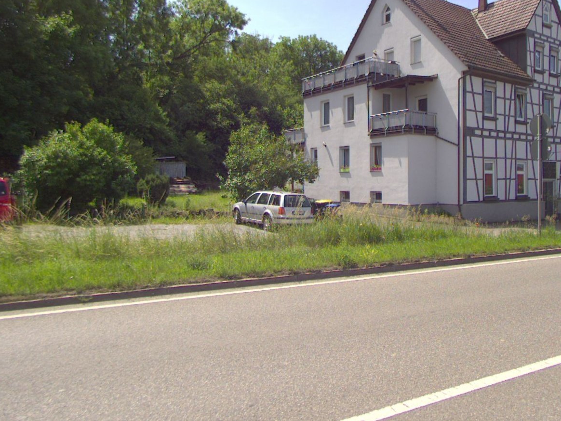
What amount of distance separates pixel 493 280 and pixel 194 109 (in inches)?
1633

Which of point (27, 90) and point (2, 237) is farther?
point (27, 90)

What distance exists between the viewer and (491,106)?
26.1 m

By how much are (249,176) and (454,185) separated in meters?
11.3

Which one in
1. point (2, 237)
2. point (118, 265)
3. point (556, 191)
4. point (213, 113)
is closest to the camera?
point (118, 265)

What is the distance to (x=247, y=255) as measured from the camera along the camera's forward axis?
24.9ft

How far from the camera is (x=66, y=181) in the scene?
18693 mm

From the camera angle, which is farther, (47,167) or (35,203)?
(35,203)

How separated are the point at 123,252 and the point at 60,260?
1.50 meters

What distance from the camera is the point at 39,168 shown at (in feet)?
60.6

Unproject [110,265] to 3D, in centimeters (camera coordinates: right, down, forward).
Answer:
(-238, 73, 683)

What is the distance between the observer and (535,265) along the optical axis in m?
8.81

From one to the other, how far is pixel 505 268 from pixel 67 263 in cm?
715

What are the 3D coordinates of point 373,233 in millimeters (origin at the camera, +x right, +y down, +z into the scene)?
(2205, 507, 11148)

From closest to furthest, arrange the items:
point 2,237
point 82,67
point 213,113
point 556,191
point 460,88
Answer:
point 2,237 → point 460,88 → point 556,191 → point 82,67 → point 213,113

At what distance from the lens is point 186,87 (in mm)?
44998

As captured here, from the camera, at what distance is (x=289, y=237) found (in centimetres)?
999

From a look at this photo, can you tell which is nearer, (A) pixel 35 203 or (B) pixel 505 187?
(A) pixel 35 203

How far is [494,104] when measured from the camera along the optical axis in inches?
1038

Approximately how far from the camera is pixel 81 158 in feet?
60.8

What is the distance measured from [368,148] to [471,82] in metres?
6.54

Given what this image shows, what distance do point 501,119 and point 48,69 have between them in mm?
26919

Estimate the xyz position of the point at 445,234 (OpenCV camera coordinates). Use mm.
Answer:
(4014, 562, 11455)
